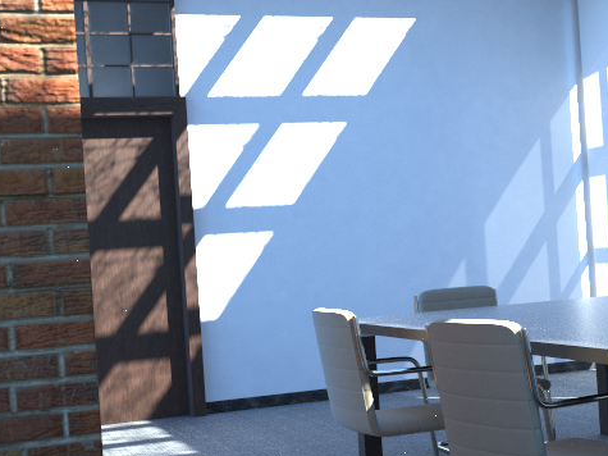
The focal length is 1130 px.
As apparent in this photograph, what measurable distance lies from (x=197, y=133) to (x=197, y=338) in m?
1.58

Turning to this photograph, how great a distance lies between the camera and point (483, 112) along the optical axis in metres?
9.62

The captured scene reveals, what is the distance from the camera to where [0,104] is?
2.48m

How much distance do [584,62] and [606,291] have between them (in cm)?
201

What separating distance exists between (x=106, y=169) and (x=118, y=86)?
63 centimetres

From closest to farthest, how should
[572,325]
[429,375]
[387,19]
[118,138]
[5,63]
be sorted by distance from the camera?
[5,63]
[572,325]
[429,375]
[118,138]
[387,19]

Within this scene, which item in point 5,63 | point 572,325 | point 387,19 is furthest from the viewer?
point 387,19

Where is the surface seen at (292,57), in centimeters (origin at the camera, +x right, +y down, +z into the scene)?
(-9, -136, 911)

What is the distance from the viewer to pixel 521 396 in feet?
12.1

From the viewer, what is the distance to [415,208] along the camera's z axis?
30.8 feet

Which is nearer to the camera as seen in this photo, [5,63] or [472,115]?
[5,63]

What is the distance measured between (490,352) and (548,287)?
20.2 feet

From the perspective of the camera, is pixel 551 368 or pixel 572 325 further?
pixel 551 368

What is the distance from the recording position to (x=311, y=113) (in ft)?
30.0

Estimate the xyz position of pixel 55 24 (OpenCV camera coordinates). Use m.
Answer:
(-0.54, -0.44, 2.52)

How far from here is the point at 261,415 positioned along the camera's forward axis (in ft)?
27.8

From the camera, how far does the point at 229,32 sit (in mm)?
8955

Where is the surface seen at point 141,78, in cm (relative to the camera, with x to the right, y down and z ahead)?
(-122, -112, 867)

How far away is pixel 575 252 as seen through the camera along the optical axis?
985 cm

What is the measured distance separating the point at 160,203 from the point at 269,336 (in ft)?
4.39

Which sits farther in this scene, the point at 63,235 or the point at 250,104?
the point at 250,104

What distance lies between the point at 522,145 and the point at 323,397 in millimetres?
2786

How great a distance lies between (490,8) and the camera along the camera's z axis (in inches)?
381
